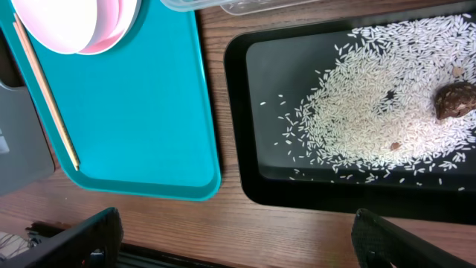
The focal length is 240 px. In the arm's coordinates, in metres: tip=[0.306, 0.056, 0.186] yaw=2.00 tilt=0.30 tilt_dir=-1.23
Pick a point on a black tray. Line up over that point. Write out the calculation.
Black tray: at (433, 202)
Going straight down, the gripper lands at: (289, 99)
Offset right in the picture ~ 0.156 m
Offset up in the picture ~ -0.089 m
Picture right, in the arm's axes = (cos(yaw), sin(yaw)) = (cos(2.00), sin(2.00)) = (-0.416, 0.909)
Picture up, in the arm's axes = (-sin(yaw), cos(yaw)) = (-0.909, -0.416)
Move = offset right * picture right + offset up * picture up = 0.156 * (-0.416, 0.909) + (-0.089) * (-0.909, -0.416) = (0.016, 0.179) m
Target = tip + move = (0.306, 0.056) + (0.016, 0.179) = (0.322, 0.235) m
Length of the move = sqrt(0.016**2 + 0.179**2) = 0.180 m
Lined up before the move (within 0.02 m)? 0.180 >= 0.02, so no
